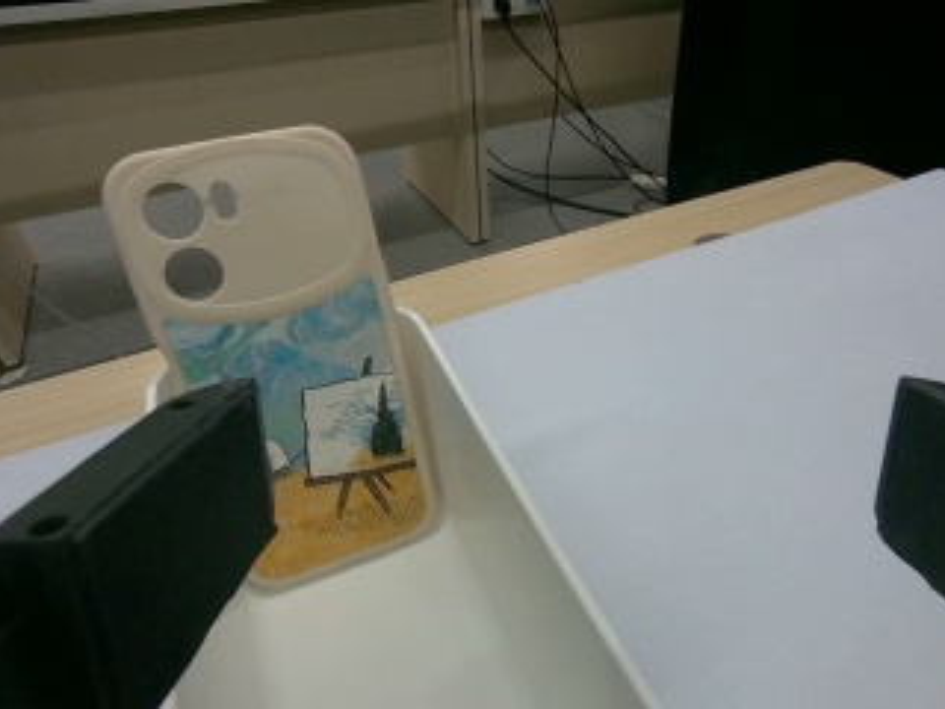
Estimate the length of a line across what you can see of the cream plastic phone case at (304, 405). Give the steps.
Actual size ≈ 16.6 cm
Endpoints: (216, 141), (355, 558)
Apparent size = √((355 - 216)² + (558 - 141)²) = 440 px
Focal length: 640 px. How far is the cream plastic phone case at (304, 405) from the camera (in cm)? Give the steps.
Depth = focal length × actual size / apparent size = 640 × 16.6 / 440 = 24.1 cm
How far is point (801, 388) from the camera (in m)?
0.36
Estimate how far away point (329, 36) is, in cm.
141.9
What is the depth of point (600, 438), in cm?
33.0
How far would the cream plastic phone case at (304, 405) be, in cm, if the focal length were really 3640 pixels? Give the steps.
Depth = focal length × actual size / apparent size = 3640 × 16.6 / 440 = 137.3 cm
